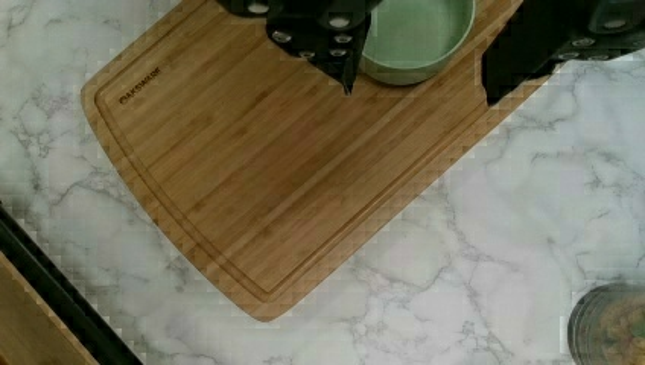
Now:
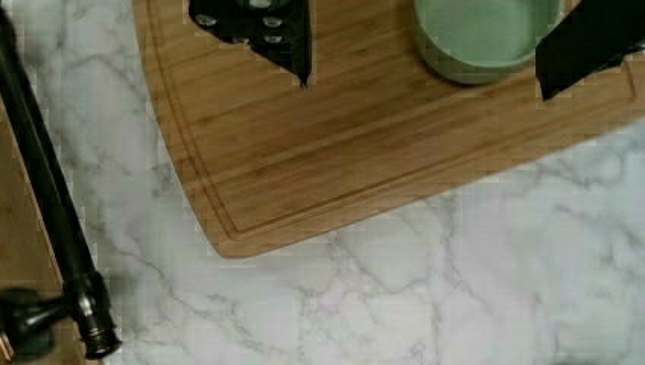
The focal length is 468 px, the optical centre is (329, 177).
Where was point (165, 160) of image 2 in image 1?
[175, 255]
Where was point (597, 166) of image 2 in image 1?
[553, 107]
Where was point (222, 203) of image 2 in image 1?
[243, 273]
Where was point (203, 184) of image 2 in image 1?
[219, 264]
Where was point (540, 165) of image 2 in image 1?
[505, 125]
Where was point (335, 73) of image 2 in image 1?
[296, 117]
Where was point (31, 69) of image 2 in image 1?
[18, 222]
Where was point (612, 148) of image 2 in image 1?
[561, 86]
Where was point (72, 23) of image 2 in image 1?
[40, 163]
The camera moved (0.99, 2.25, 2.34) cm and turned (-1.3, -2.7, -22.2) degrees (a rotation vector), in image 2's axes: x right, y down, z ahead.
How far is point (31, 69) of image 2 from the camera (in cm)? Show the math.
In image 1: (18, 222)
Lens distortion: small
With the camera's turn undone = (18, 222) rotated by (1.3, 2.7, 22.2) degrees = (56, 97)
Shift in y = 97 - 69 = 28 px
Pixels from centre = 97 - 177 = -80 px
Depth = (focal length · move down - pixels from centre · move ahead) / shift = (468 · 2.25 - (-80) · 2.34) / 28 = (1053 - (-187.2)) / 28 = 1240.2 / 28 = 44.3 cm
